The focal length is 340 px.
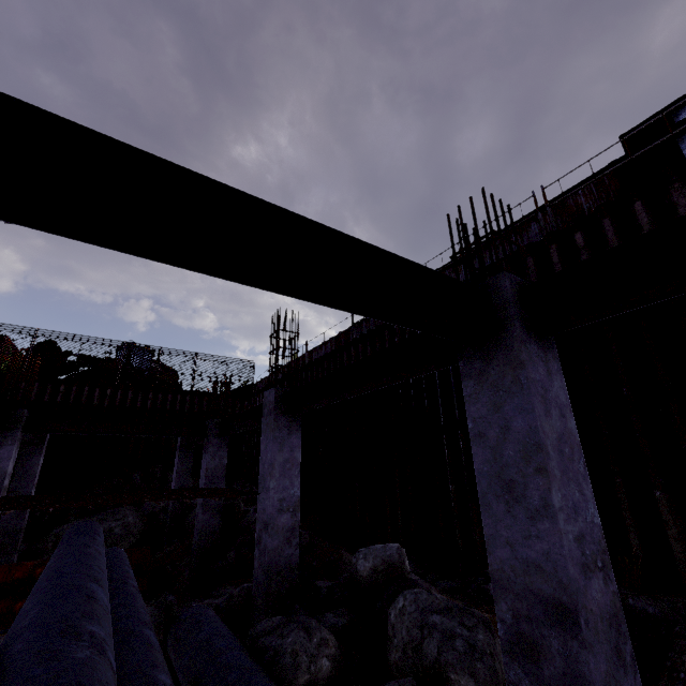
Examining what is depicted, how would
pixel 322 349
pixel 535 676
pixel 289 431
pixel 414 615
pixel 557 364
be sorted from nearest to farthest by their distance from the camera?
pixel 535 676 < pixel 557 364 < pixel 414 615 < pixel 289 431 < pixel 322 349

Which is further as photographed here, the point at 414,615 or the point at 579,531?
the point at 414,615

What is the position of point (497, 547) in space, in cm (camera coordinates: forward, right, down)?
(262, 118, 156)

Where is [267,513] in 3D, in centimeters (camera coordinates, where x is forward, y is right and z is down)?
(613, -135, 306)

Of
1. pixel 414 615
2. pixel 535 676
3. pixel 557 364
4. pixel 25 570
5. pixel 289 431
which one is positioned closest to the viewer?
pixel 535 676

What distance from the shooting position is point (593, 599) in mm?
2260

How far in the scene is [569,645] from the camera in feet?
7.03

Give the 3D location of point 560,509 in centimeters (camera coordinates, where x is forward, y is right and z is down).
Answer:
(236, 149, 115)

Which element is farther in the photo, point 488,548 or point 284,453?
point 284,453

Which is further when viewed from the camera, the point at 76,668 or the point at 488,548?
the point at 488,548

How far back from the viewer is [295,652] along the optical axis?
3.76 m

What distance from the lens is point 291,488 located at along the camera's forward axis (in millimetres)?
6430

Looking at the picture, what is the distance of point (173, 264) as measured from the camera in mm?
1845

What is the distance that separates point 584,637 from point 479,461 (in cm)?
117

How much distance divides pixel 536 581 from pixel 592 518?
2.15ft

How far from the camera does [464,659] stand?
3459 millimetres

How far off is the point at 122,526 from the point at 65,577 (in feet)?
45.1

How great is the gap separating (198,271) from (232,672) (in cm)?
400

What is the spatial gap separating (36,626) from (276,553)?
4293 mm

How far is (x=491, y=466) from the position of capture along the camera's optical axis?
2775 mm

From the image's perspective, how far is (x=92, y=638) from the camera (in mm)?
2043

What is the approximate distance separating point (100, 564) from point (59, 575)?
2.44ft

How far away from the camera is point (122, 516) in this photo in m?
14.6
